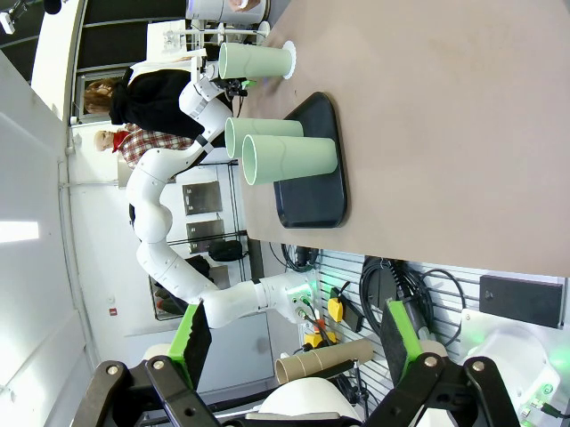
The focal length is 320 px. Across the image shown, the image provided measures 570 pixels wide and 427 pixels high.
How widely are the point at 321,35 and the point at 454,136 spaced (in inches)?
14.50

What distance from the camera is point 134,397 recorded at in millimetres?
92

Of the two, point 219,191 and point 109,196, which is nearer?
point 109,196

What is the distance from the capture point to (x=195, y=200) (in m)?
4.395

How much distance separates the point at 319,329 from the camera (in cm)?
98.1

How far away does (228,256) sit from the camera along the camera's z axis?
4.179 meters

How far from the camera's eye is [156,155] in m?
0.883

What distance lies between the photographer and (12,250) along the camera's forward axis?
206.7cm

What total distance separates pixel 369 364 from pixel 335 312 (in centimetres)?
17.8

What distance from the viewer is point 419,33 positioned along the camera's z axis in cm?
33.8

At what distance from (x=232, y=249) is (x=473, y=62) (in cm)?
404.8

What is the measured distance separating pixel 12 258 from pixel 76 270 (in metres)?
1.589

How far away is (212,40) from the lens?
9.765 ft

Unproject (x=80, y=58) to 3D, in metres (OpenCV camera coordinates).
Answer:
(-2.848, -2.304, 3.432)

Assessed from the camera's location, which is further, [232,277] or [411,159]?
[232,277]

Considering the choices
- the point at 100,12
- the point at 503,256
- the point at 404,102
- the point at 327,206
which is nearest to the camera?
the point at 503,256

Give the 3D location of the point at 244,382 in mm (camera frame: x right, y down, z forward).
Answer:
(-610, 2403, 4431)

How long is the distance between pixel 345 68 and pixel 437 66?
20.9 centimetres

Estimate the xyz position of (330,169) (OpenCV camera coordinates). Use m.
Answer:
(0.084, -0.098, 0.580)

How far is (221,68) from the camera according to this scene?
2.259 ft

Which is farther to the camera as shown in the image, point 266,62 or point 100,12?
point 100,12

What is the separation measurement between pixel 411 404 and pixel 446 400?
2.3cm

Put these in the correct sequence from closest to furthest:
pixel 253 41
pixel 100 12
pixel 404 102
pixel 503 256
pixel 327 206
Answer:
pixel 503 256
pixel 404 102
pixel 327 206
pixel 253 41
pixel 100 12
